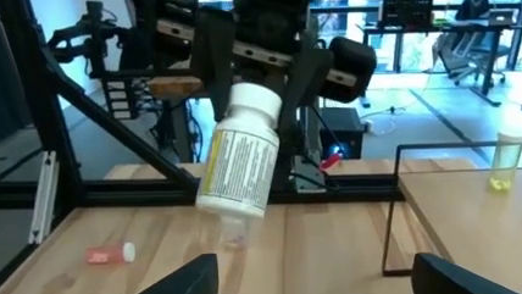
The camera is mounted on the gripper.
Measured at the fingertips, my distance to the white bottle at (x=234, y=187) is 6.6 in.
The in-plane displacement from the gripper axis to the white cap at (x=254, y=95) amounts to 1.4 in to the left and 1.2 in up.
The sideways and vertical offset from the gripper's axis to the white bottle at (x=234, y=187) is 1.8 in to the left and 1.0 in down.
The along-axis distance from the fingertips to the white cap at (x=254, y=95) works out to 7.7 in.
